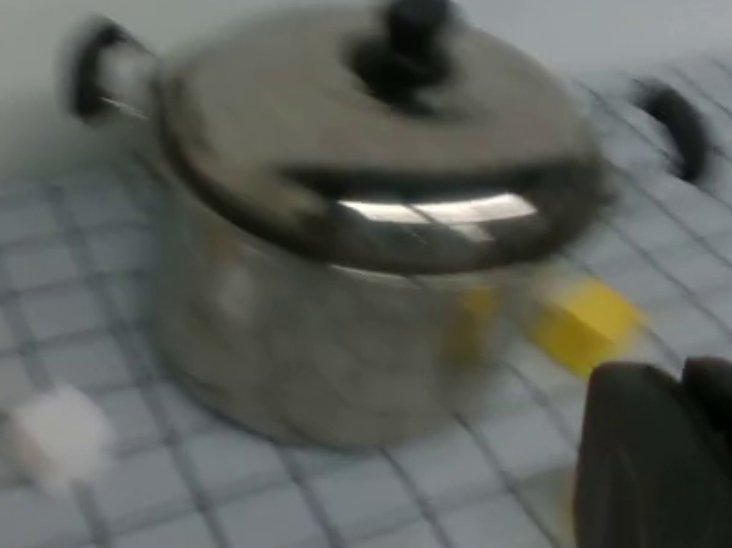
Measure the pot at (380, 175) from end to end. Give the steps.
Real size ~ 20.3 cm
Opposite edges: (163, 241), (606, 192)
Size in pixels = sqrt((606 - 163)**2 + (241 - 192)**2) = 446 px
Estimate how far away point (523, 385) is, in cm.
61.3
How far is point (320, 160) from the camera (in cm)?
46.5
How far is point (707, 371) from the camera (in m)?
0.11
